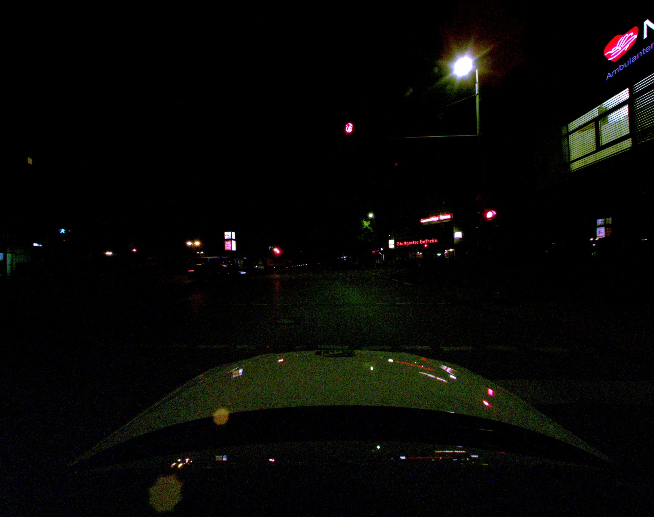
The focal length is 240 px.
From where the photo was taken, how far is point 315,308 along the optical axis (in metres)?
7.65

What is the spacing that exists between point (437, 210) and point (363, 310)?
3212 cm

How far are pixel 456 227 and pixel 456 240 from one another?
172cm

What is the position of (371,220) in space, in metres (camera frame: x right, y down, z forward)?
(6.57, -5.93, 40.15)

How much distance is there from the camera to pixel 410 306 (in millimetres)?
7795

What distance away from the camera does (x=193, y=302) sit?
30.2ft

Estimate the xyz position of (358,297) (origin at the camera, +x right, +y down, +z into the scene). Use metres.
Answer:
(1.03, 1.55, 9.42)

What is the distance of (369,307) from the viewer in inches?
302

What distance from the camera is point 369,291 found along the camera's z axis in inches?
457

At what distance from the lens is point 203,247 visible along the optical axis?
2997 centimetres

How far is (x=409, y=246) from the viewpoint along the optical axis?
38.1 meters

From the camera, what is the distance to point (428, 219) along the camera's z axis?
35.6 metres

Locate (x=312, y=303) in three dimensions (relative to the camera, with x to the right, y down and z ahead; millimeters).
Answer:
(-670, 1589, 8449)

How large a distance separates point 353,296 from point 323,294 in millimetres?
1472

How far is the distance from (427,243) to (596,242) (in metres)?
17.3

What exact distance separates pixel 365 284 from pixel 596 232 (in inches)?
509

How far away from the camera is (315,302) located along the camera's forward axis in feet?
28.5
